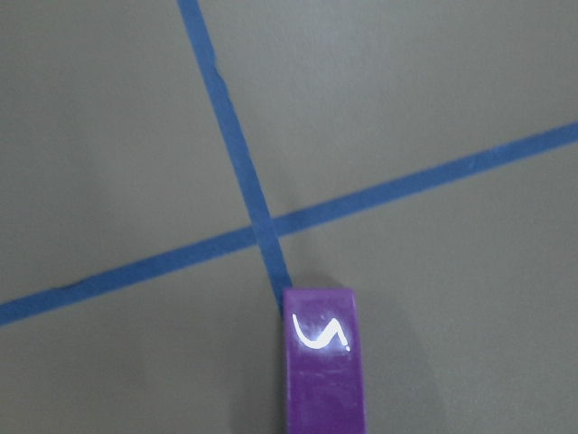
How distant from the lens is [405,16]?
0.720ft

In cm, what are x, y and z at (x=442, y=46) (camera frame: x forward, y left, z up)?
(21.9, -8.0, 9.0)

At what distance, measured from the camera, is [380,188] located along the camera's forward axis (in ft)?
0.690

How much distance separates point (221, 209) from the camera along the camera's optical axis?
0.678 ft

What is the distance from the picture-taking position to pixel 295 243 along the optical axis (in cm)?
20.6

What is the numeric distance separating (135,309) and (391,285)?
12.4cm

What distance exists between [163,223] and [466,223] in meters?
0.150

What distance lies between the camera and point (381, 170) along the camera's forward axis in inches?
8.32

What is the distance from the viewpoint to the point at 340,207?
209mm

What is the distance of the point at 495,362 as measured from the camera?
8.02 inches

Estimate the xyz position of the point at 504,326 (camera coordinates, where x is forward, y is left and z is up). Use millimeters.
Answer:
(206, -105, -53)

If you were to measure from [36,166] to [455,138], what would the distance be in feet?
0.687

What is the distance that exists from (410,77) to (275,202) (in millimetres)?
95

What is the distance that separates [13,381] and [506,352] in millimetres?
235

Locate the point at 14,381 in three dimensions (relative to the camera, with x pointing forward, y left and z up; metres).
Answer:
(0.195, 0.129, -0.076)

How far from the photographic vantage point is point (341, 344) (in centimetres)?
17.4

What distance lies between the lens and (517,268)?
209 millimetres
